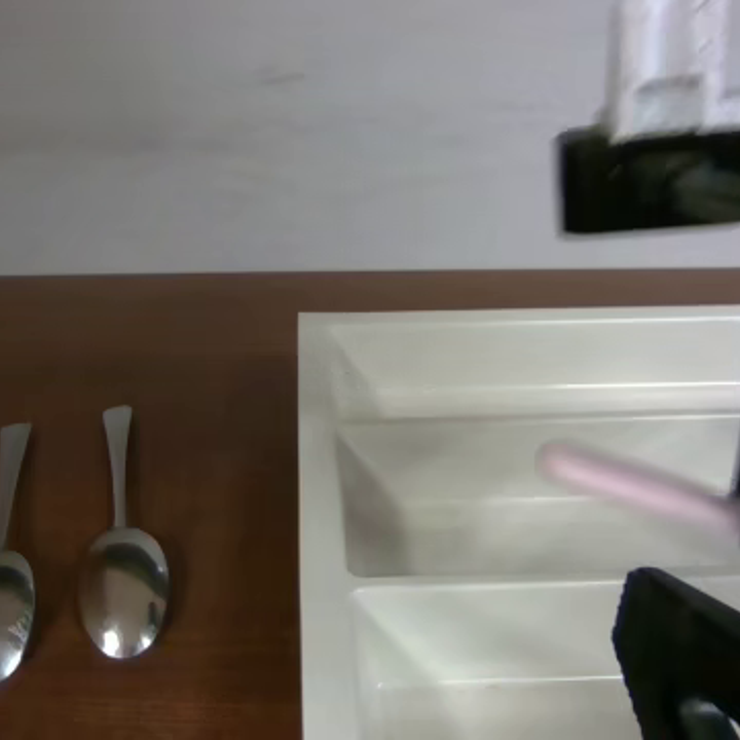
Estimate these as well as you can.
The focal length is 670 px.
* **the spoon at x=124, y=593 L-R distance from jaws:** Left by 8 centimetres
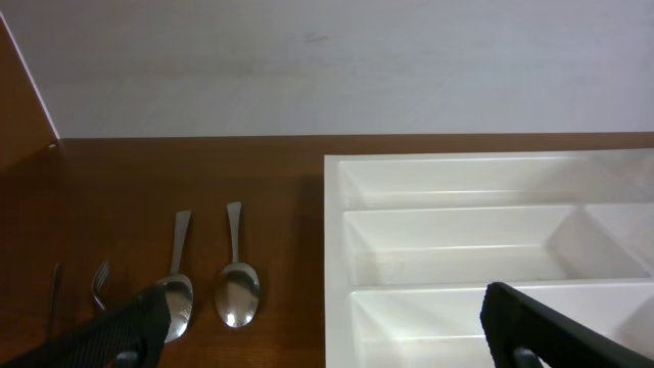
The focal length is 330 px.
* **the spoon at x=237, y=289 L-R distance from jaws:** Left by 8 centimetres
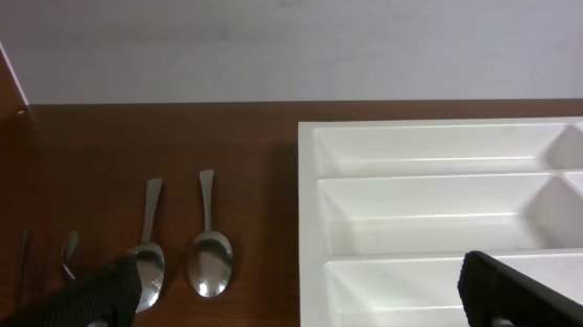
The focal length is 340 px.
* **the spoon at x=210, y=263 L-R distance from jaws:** Left by 8 centimetres
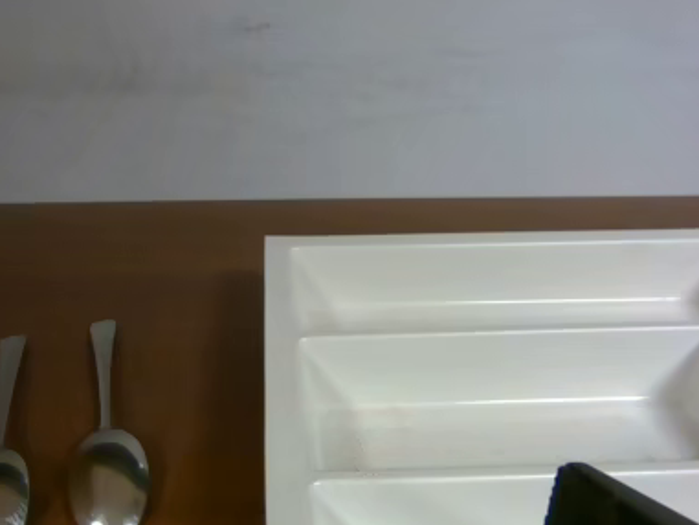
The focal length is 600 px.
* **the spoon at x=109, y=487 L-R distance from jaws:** Left by 8 centimetres
